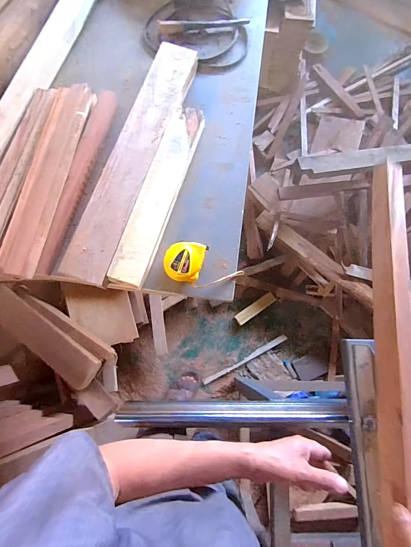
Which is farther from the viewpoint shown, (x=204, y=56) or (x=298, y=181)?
(x=298, y=181)

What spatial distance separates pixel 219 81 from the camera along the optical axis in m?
0.755

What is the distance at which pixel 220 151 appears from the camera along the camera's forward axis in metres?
0.696

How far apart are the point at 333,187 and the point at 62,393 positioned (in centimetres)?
145.8

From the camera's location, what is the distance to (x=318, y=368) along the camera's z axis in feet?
4.627

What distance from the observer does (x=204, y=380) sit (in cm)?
135.0

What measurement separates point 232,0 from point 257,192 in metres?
0.763

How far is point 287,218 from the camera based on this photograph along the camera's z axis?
144.7 centimetres

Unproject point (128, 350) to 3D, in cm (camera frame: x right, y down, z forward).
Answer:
(-35.3, 35.6, 133.8)

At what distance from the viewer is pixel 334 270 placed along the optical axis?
4.355ft

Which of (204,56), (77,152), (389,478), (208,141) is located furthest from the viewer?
(204,56)

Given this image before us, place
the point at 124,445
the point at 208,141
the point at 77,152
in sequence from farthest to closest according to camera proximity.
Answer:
the point at 208,141
the point at 77,152
the point at 124,445

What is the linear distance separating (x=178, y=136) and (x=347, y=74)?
1.899 m

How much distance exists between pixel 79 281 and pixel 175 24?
719 millimetres

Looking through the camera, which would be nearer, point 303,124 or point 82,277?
point 82,277

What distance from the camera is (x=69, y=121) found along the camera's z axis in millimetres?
633

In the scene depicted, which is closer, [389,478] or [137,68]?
[389,478]

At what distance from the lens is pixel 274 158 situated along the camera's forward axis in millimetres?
1636

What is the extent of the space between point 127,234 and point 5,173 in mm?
305

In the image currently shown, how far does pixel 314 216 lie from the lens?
4.643 feet

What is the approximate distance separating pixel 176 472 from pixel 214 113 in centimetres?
75.1

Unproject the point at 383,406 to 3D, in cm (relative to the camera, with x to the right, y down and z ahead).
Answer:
(29.0, 21.7, 47.4)

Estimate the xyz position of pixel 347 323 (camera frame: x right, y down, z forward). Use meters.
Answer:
(0.691, 0.244, 1.417)
